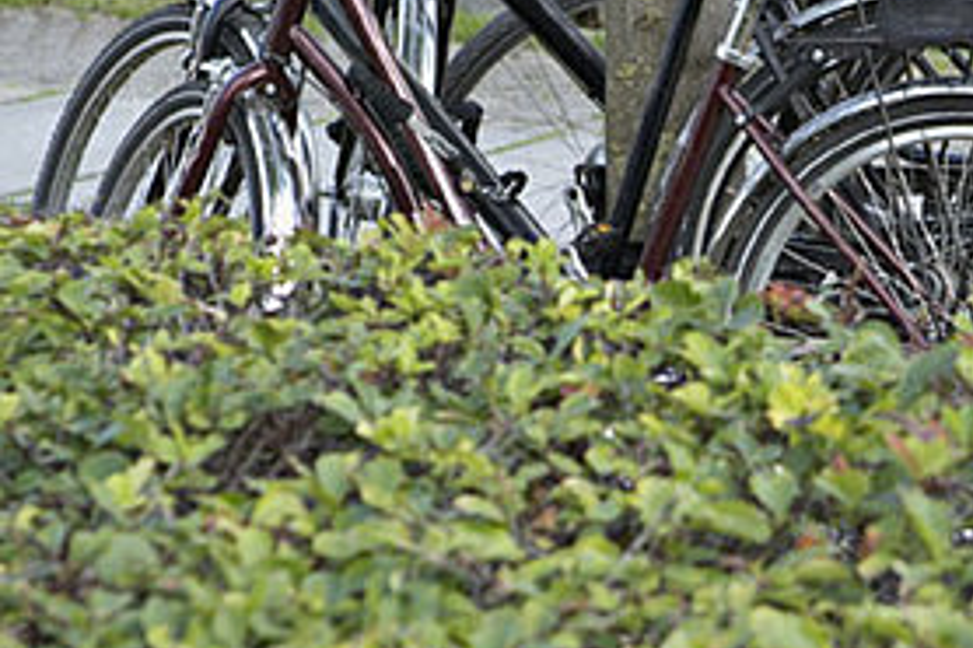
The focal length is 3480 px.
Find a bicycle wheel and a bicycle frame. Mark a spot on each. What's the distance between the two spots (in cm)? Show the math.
Bicycle wheel: at (967, 211), depth ≈ 460.5 cm
Bicycle frame: at (411, 99), depth ≈ 491.5 cm
Difference across the image ≈ 78.5 cm
Depth difference = 491.5 - 460.5 = 31.0 cm
Distance = √(difference across the image² + depth difference²) = √(78.5² + 31.0²) = 84.4 cm
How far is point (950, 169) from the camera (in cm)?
461.6
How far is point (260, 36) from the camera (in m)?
4.96
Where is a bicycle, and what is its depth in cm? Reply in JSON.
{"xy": [859, 162], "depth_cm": 450.3}
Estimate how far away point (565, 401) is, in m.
3.44
